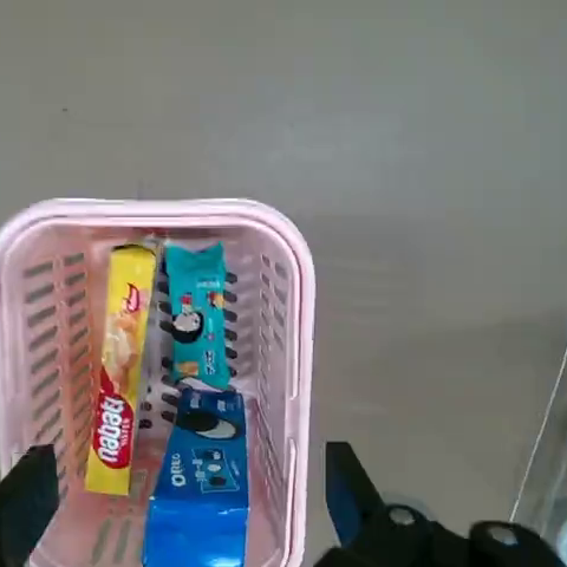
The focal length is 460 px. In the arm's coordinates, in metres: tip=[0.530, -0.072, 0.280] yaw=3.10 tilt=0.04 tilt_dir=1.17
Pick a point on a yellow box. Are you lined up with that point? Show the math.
Yellow box: at (121, 384)
Where the gripper would land: (215, 306)
Offset right in the picture ≈ -0.069 m
Offset up in the picture ≈ -0.047 m
Picture right, in the arm's axes = (cos(yaw), sin(yaw)) = (cos(3.10), sin(3.10)) = (-0.999, 0.042)
Picture up, in the arm's axes = (-sin(yaw), cos(yaw)) = (-0.042, -0.999)
Move = offset right * picture right + offset up * picture up = -0.069 * (-0.999, 0.042) + (-0.047) * (-0.042, -0.999) = (0.071, 0.044) m
New position = tip + move = (0.530, -0.072) + (0.071, 0.044) = (0.601, -0.028) m
Distance to move = sqrt(0.071^2 + 0.044^2) = 0.084 m
Lined up (within 0.02 m)? 0.084 >= 0.02, so no
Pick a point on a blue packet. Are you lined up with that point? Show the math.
Blue packet: at (199, 475)
Where the gripper would land: (215, 306)
Offset right in the picture ≈ -0.008 m
Offset up in the picture ≈ -0.092 m
Picture right, in the arm's axes = (cos(yaw), sin(yaw)) = (cos(3.10), sin(3.10)) = (-0.999, 0.042)
Picture up, in the arm's axes = (-sin(yaw), cos(yaw)) = (-0.042, -0.999)
Move = offset right * picture right + offset up * picture up = -0.008 * (-0.999, 0.042) + (-0.092) * (-0.042, -0.999) = (0.012, 0.092) m
New position = tip + move = (0.530, -0.072) + (0.012, 0.092) = (0.542, 0.020) m
Distance to move = sqrt(0.012^2 + 0.092^2) = 0.093 m
Lined up (within 0.02 m)? 0.093 >= 0.02, so no
